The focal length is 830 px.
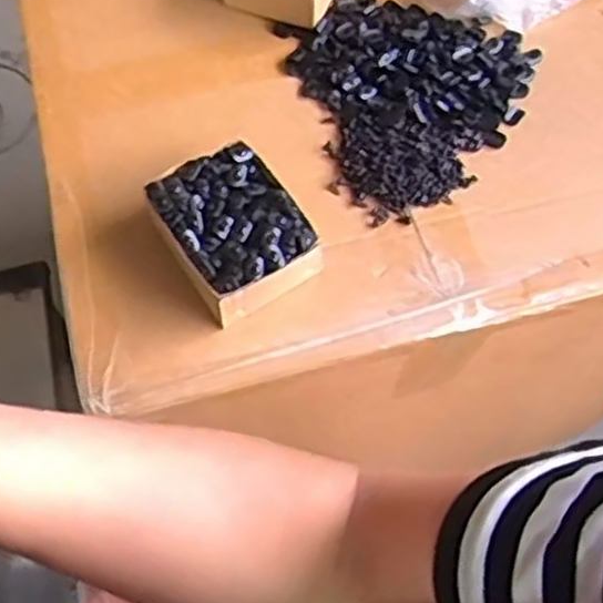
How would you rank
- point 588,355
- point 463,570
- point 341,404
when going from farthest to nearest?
point 588,355, point 341,404, point 463,570

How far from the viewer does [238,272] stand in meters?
0.633

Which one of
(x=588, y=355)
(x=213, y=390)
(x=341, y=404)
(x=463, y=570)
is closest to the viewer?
(x=463, y=570)

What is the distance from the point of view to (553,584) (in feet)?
0.938

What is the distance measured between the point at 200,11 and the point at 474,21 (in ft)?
0.895

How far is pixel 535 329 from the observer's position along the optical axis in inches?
28.45

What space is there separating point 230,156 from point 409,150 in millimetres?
166

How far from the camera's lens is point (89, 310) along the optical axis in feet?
2.205

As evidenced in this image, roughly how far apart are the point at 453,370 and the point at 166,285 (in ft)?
0.864

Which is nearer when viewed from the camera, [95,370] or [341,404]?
[95,370]

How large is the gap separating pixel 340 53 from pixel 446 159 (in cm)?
14.7

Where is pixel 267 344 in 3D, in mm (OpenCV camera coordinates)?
(-27, 33, 660)

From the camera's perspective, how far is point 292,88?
77.8cm

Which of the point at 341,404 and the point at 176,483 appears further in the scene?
the point at 341,404

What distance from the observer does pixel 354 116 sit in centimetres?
75.5

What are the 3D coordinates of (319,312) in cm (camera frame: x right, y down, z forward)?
(1.4, 0.7, 67.3)

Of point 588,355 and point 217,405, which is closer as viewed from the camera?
point 217,405

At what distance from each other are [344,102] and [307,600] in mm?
520

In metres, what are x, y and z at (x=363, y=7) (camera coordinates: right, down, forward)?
(0.061, -0.293, 0.814)

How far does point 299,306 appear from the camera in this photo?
2.215 feet

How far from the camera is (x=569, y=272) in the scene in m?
0.706

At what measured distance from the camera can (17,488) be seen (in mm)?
299

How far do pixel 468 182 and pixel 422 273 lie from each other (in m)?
0.102
